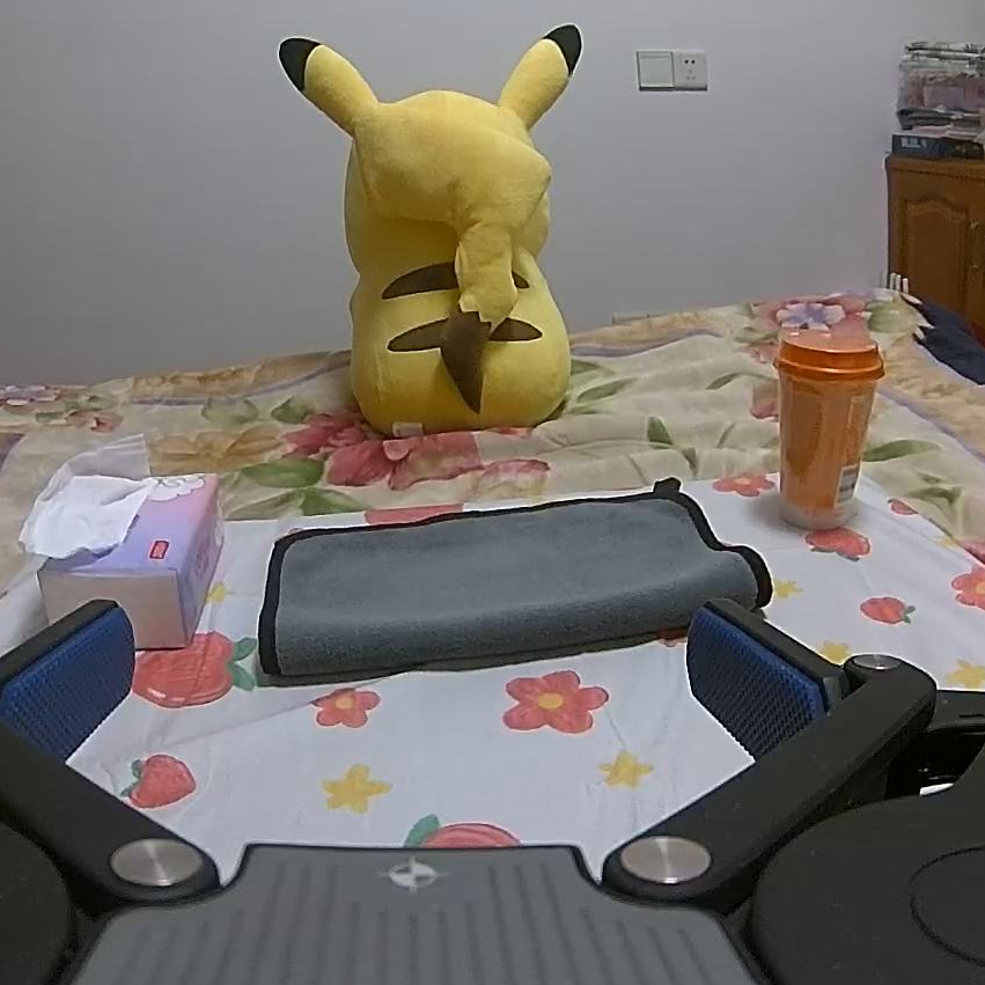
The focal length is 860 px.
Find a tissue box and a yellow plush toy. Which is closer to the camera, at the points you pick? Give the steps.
Tissue box: pixel (161, 571), depth ≈ 48.4 cm
Yellow plush toy: pixel (456, 325), depth ≈ 83.6 cm
Comparison: 48.4 < 83.6
Answer: tissue box
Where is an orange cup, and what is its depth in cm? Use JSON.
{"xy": [829, 373], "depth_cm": 55.0}
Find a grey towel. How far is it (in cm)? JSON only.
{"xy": [360, 602], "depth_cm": 51.3}
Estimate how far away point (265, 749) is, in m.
0.40
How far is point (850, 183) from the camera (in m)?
1.92
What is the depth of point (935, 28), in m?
1.80
